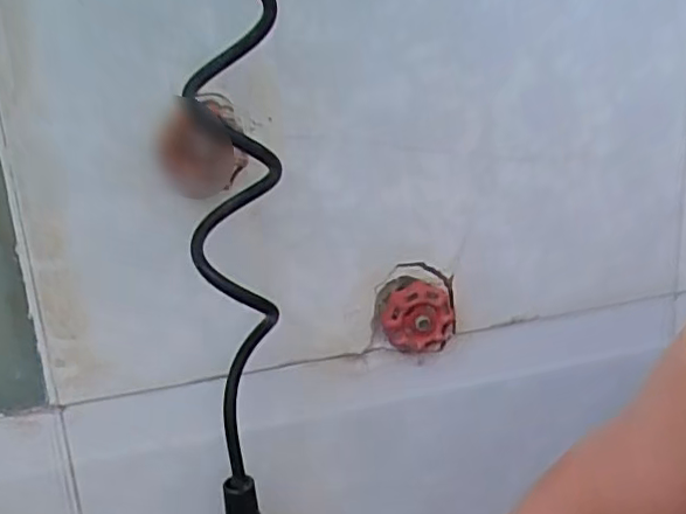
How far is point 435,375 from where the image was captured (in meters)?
0.49

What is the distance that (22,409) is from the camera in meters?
0.41

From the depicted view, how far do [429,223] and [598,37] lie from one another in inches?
6.49

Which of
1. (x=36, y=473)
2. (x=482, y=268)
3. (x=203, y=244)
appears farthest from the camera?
(x=482, y=268)

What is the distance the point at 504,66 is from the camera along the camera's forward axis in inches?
16.90

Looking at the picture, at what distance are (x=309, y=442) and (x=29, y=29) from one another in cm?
30.5

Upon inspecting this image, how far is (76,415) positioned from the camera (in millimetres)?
423

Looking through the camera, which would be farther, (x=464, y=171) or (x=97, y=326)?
(x=464, y=171)

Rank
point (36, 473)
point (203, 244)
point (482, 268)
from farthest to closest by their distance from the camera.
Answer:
point (482, 268), point (36, 473), point (203, 244)

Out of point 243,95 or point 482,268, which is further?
point 482,268

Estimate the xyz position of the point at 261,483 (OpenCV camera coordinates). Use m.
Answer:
(-0.056, 0.155, 0.472)

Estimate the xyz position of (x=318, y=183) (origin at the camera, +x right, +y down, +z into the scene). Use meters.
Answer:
(-0.015, -0.045, 0.422)

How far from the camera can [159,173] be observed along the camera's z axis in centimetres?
39.9

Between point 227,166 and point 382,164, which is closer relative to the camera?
point 227,166

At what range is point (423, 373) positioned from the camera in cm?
49.0

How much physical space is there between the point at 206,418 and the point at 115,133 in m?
0.19

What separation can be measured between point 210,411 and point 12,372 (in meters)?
0.12

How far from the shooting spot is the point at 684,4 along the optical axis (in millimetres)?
469

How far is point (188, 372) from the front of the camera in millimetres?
432

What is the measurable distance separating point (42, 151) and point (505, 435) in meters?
0.38

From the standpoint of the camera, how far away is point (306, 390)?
46.3cm

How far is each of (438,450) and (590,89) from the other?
0.28m

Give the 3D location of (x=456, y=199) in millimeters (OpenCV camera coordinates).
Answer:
(75, -38, 457)
